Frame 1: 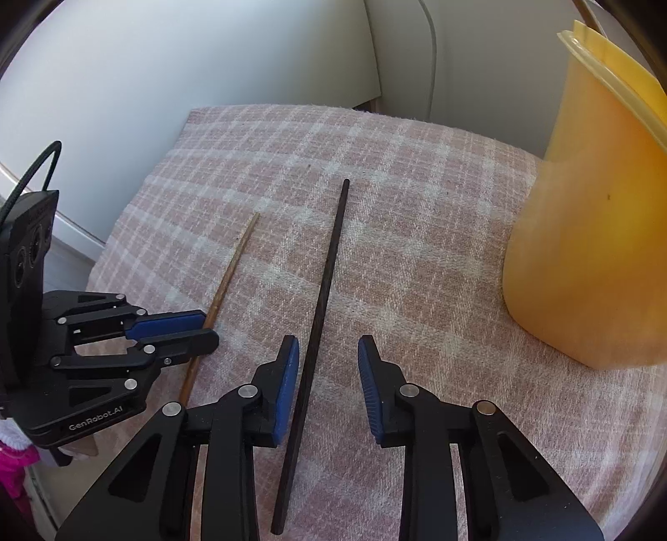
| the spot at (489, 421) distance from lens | 2.3 inches |
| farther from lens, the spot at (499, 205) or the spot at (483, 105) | The spot at (483, 105) |
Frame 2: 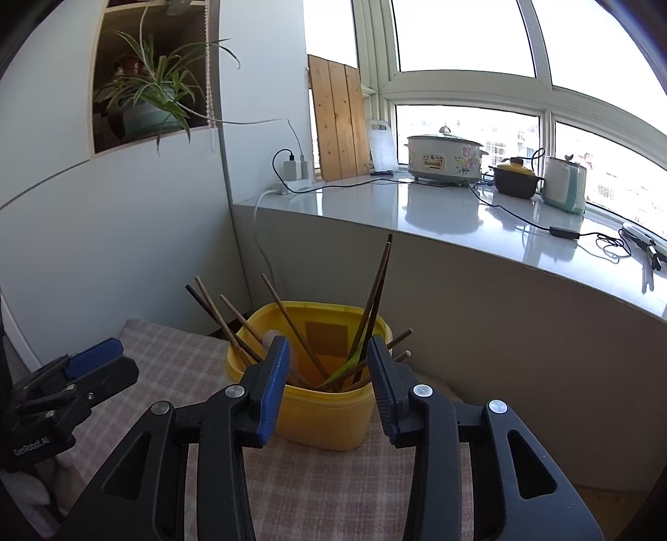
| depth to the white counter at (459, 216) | 14.9 inches |
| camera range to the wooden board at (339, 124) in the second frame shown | 29.0 inches |
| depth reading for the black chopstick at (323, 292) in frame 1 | 5.8 inches |
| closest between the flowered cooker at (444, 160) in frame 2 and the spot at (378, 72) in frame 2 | The flowered cooker at (444, 160) in frame 2 |
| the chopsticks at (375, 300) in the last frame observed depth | 9.4 inches |
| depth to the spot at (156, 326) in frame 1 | 5.2 inches |
